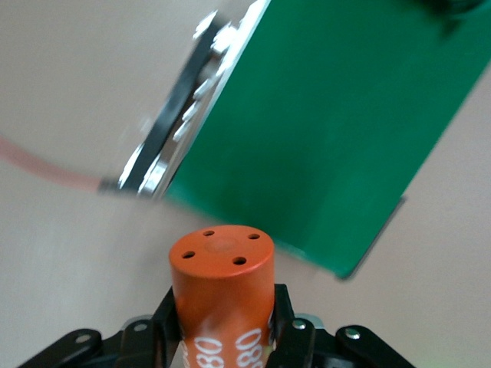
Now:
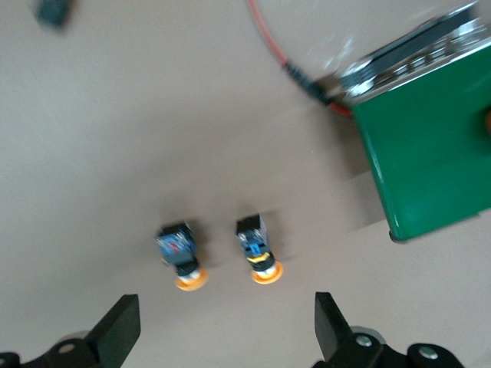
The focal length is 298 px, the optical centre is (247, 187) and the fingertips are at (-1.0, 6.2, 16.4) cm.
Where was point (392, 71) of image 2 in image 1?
[172, 139]
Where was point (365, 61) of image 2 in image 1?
[138, 150]
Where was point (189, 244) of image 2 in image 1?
out of view
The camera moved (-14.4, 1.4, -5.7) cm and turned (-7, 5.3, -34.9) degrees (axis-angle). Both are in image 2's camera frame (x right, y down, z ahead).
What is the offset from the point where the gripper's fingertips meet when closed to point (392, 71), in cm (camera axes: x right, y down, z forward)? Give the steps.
Match in image 1: (172, 139)
Lens distortion: small
With the camera's turn undone = (172, 139) rotated by (7, -5.3, 34.9) degrees = (195, 56)
Parallax in x = 195 - 392 = -197 px
Pixels from centre = 195 - 247 = -52 px
Depth = (focal length · move right - pixels from centre · move ahead) / parallax = (298 · (-14.4) - (-52) · (-5.7)) / (-197) = (-4291.2 - 296.4) / (-197) = -4587.6 / (-197) = 23.3 cm
Right of the camera = (x - centre x) · depth / focal length = (392 - 247) · 23.3 / 298 = 11.3 cm
Down from the camera = (y - centre y) · depth / focal length = (71 - 187) · 23.3 / 298 = -9.1 cm
Offset = (right, down, depth) - fingertips = (11.3, -9.1, 23.3) - (-1.0, 6.2, 16.4) = (12.3, -15.3, 6.9) cm
Between the fingers? no
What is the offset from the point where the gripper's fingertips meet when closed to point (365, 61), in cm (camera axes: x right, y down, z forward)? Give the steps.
Match in image 1: (138, 150)
Lens distortion: small
With the camera's turn undone = (138, 150) rotated by (7, -5.3, 34.9) degrees = (158, 44)
Parallax in x = 158 - 365 = -207 px
Pixels from centre = 158 - 247 = -89 px
Depth = (focal length · move right - pixels from centre · move ahead) / parallax = (298 · (-14.4) - (-89) · (-5.7)) / (-207) = (-4291.2 - 507.3) / (-207) = -4798.5 / (-207) = 23.2 cm
Right of the camera = (x - centre x) · depth / focal length = (365 - 247) · 23.2 / 298 = 9.2 cm
Down from the camera = (y - centre y) · depth / focal length = (61 - 187) · 23.2 / 298 = -9.8 cm
Offset = (right, down, depth) - fingertips = (9.2, -9.8, 23.2) - (-1.0, 6.2, 16.4) = (10.2, -16.0, 6.8) cm
Between the fingers? no
